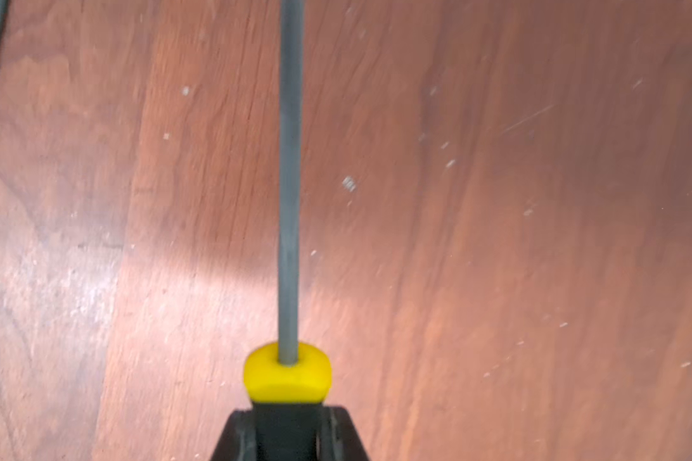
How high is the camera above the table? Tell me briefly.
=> It's 7.0 inches up.
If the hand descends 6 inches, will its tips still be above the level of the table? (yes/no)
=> no
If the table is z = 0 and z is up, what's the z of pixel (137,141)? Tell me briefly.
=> It's 0.0 inches up.
